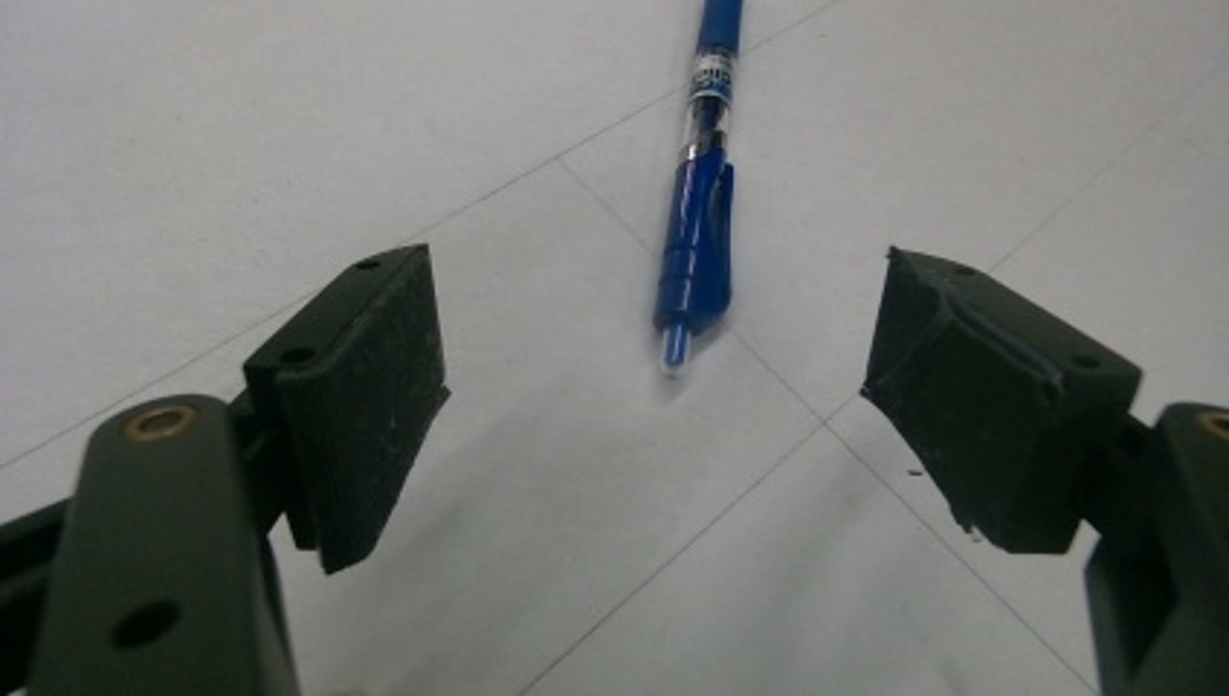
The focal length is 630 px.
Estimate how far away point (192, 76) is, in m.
0.17
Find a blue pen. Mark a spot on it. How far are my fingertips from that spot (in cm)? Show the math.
Where the fingertips would meet: pixel (642, 320), depth ≈ 10.8 cm
Blue pen: pixel (694, 285), depth ≈ 13.5 cm
Ahead = object depth - fingertip depth = 13.5 - 10.8 = 2.7 cm
Right of the fingertips ≈ 1.2 cm
Down from the fingertips ≈ -0.9 cm
Distance = √(ahead² + right² + down²) = √(2.7² + 1.2² + (-0.9)²) = 3.1 cm
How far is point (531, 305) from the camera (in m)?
0.14
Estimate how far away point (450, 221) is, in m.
0.15
